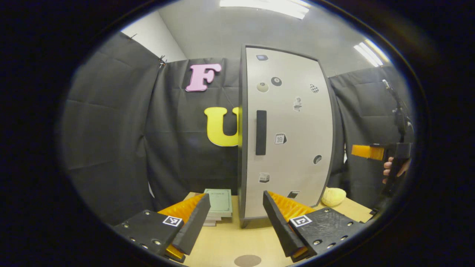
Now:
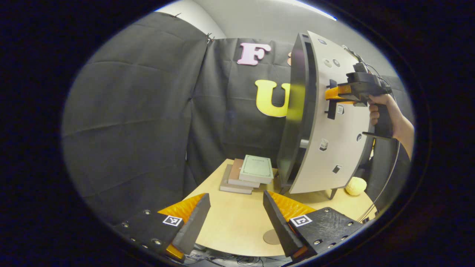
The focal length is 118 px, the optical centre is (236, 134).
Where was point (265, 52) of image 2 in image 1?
[215, 73]
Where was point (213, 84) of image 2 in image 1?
[162, 117]
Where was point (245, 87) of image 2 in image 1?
[195, 118]
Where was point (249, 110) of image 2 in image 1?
[201, 143]
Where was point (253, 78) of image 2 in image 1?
[203, 106]
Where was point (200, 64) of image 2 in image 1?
[150, 96]
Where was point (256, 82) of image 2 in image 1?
[206, 111]
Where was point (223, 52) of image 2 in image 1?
[173, 78]
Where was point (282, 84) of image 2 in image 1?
[233, 109]
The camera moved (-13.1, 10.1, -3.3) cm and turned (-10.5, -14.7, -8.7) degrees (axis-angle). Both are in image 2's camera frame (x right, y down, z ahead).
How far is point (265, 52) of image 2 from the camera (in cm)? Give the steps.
In image 1: (215, 73)
Lens distortion: too large to triangulate
Estimated depth ≈ 81.2 cm
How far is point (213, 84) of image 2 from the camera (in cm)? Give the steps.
In image 1: (162, 117)
Lens distortion: too large to triangulate
Estimated depth ≈ 89.3 cm
